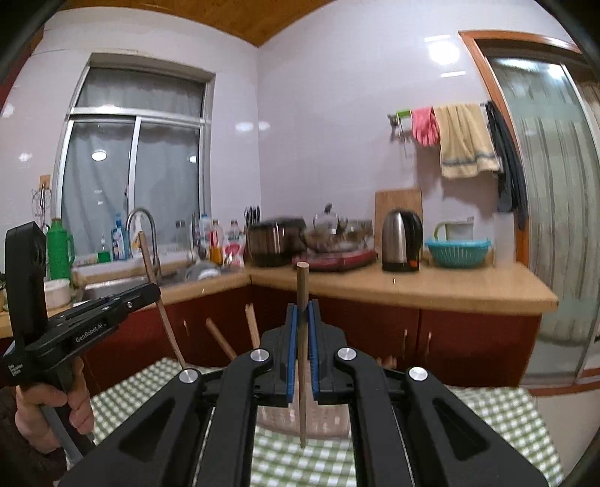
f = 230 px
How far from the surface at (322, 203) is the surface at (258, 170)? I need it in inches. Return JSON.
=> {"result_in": 27.0}
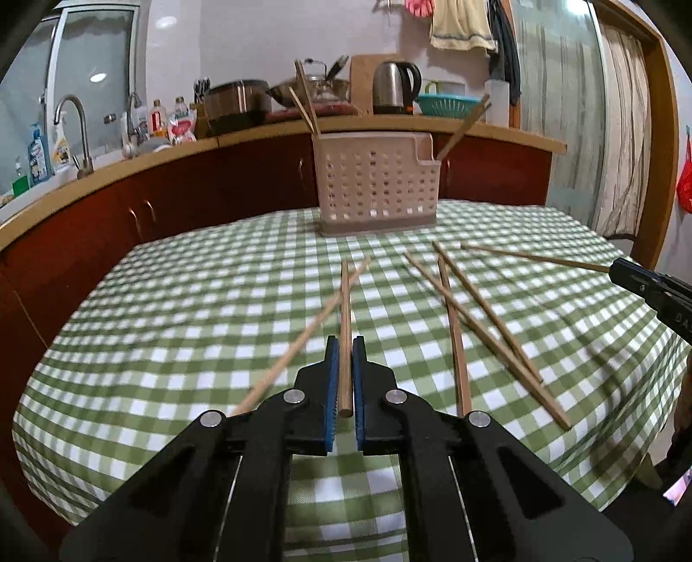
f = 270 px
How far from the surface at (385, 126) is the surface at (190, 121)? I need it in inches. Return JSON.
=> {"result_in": 33.7}
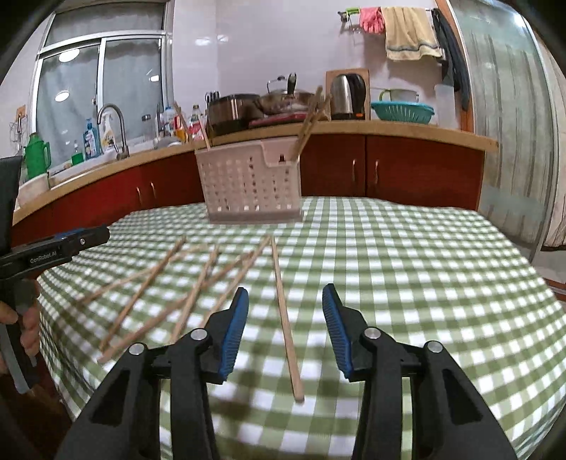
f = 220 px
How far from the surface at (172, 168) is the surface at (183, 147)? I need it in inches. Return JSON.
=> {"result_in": 4.2}
